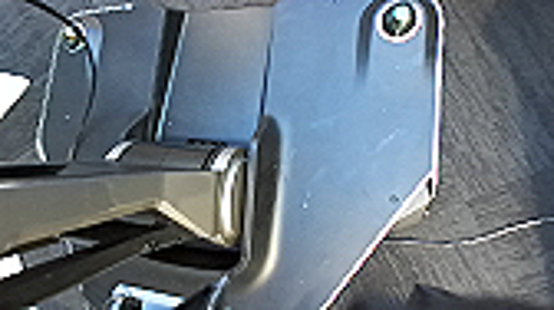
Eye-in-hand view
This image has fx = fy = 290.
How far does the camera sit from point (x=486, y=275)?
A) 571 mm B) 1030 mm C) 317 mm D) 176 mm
A
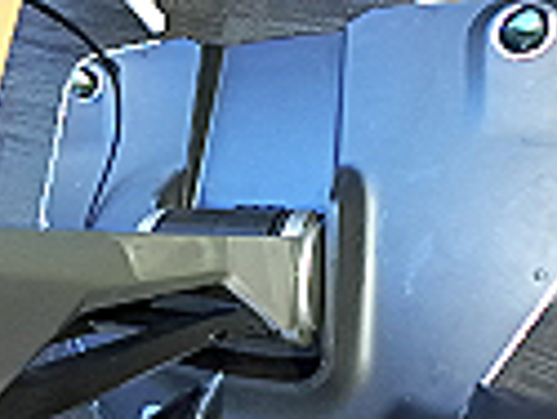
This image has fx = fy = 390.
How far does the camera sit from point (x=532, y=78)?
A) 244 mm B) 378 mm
B
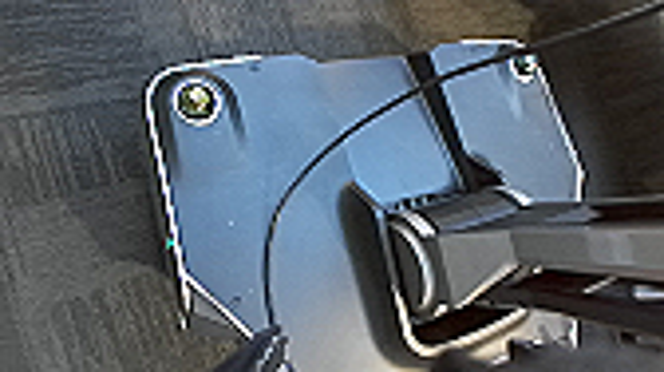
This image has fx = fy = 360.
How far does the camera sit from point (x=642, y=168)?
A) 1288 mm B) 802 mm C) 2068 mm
A
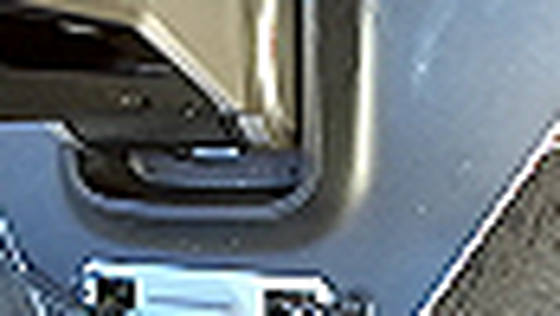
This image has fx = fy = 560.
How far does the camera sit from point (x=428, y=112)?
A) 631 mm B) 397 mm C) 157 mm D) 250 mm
B
